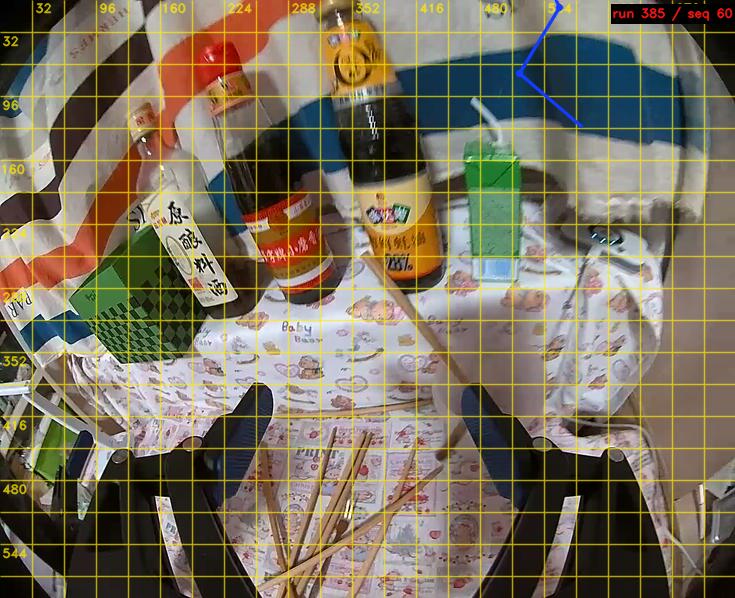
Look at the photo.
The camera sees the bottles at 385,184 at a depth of 17.8 cm.
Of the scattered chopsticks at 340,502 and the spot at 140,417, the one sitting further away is the spot at 140,417.
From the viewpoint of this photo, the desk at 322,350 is 26.9 cm away.
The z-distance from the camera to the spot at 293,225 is 22.1 cm.
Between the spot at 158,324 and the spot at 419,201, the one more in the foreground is the spot at 419,201.
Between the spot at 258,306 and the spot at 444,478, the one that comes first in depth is the spot at 444,478.
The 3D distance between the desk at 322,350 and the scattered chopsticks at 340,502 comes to 16.2 cm.
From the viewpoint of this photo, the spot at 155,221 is 21.0 cm away.
